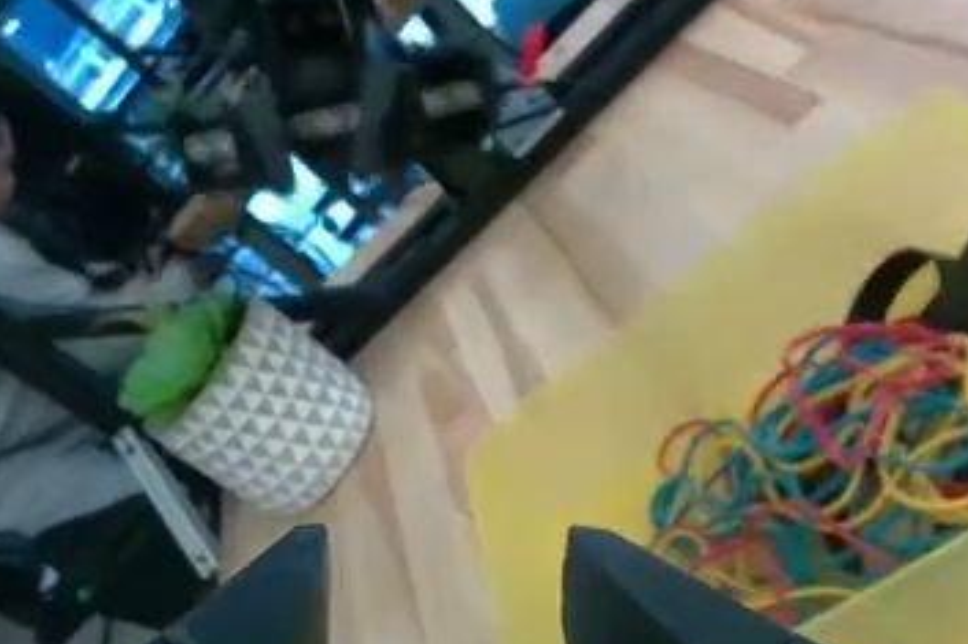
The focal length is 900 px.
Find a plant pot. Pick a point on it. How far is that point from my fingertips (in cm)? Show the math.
Where the fingertips would meet: pixel (462, 576), depth ≈ 10.9 cm
Plant pot: pixel (267, 434), depth ≈ 63.4 cm
Forward = object depth - fingertip depth = 63.4 - 10.9 = 52.5 cm
Right of the fingertips ≈ -8.7 cm
Down from the fingertips ≈ -1.1 cm
Straight-line distance = √(forward² + right² + down²) = √(52.5² + (-8.7)² + (-1.1)²) = 53.2 cm
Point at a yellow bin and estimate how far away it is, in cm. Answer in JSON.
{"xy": [950, 168], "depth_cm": 35.8}
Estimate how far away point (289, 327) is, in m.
0.66
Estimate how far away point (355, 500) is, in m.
0.64
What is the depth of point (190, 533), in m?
0.75
